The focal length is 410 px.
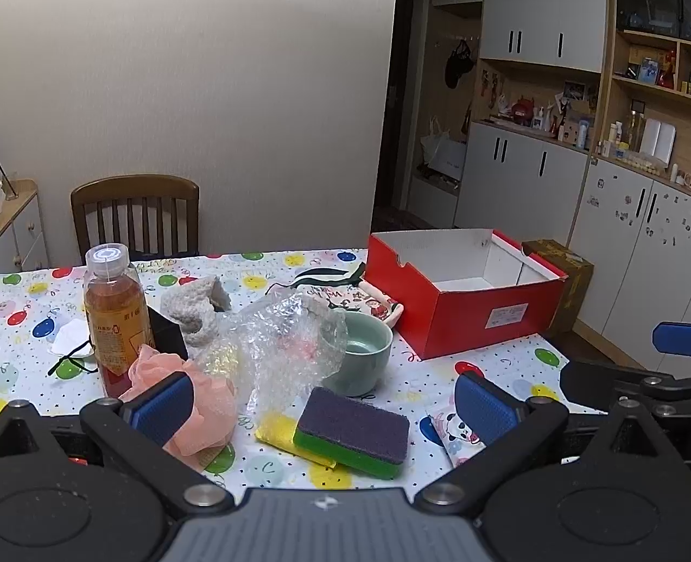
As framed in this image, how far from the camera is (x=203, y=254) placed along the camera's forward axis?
4.759 ft

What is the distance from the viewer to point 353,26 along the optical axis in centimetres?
128.7

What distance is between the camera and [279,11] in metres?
1.158

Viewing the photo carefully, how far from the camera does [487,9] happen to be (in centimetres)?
222.1

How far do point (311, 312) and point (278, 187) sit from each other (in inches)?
42.43

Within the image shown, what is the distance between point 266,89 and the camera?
1.275 metres

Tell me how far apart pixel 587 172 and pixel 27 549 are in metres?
2.392

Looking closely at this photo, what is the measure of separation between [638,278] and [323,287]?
6.046ft

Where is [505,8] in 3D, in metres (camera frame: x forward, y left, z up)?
(2.087, -1.079, 1.781)

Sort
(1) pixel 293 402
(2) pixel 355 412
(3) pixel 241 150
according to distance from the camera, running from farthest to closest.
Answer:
(3) pixel 241 150, (1) pixel 293 402, (2) pixel 355 412

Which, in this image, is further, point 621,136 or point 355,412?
point 621,136

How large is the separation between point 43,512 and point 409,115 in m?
3.516

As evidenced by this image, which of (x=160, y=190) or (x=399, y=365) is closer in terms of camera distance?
(x=399, y=365)

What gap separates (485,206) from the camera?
104.58 inches

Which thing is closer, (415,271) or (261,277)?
(415,271)

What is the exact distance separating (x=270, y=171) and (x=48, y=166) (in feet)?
2.639

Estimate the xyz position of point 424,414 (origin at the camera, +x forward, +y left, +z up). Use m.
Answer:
(0.462, -0.095, -0.158)

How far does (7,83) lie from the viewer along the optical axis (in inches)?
33.17

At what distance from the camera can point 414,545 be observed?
1.90 inches

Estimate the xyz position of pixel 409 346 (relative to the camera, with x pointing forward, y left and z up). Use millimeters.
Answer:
(584, -94, -96)

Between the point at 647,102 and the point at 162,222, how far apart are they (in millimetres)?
2543

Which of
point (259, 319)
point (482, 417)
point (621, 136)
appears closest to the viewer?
point (482, 417)

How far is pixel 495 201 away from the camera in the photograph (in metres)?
2.566
